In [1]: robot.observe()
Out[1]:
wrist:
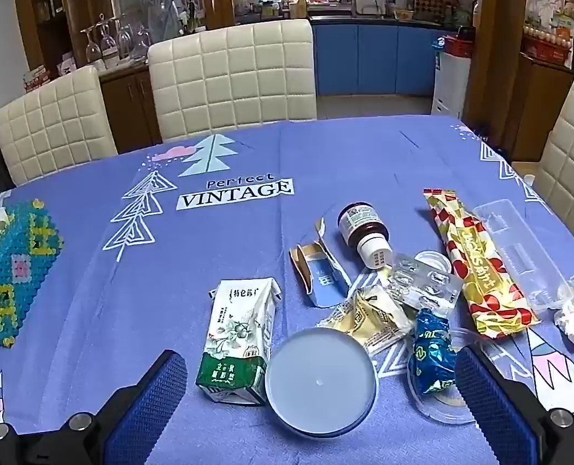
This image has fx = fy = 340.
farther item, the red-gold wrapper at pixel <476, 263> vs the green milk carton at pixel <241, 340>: red-gold wrapper
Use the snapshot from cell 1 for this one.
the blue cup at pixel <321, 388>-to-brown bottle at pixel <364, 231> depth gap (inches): 5.3
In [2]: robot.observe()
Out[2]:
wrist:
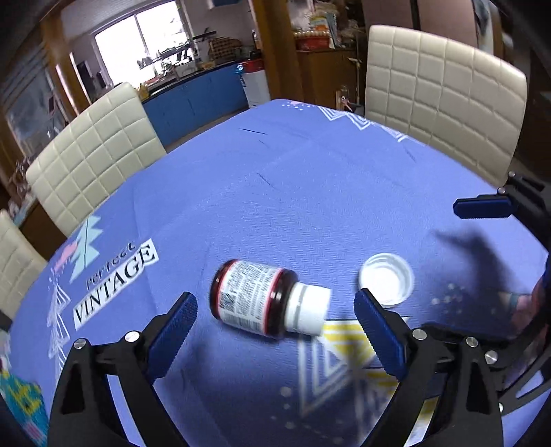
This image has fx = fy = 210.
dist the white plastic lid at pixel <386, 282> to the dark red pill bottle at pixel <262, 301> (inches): 3.5
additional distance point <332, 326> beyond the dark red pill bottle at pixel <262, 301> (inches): 0.9
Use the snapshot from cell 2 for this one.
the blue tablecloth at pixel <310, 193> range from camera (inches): 8.3
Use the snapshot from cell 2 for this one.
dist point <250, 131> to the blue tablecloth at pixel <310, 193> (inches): 7.7
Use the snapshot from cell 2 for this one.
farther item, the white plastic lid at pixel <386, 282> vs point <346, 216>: point <346, 216>
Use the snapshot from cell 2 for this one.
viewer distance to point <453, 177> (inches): 7.5
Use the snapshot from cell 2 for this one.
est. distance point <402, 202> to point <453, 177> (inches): 4.2
